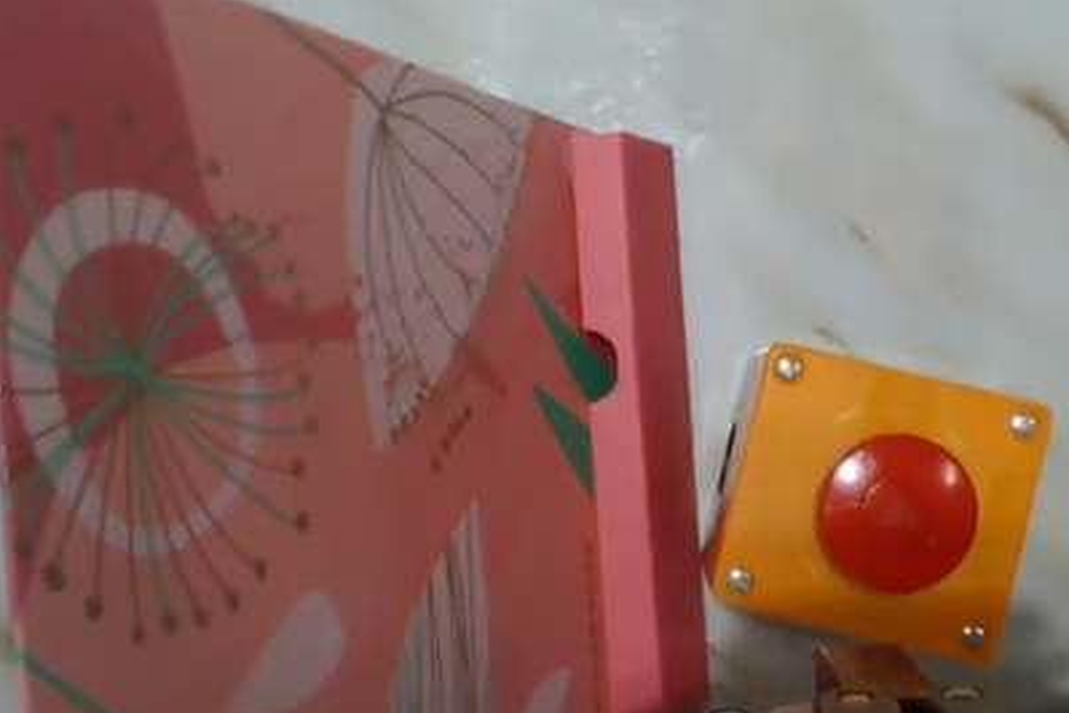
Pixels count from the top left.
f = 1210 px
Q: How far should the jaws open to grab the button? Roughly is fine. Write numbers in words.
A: four centimetres
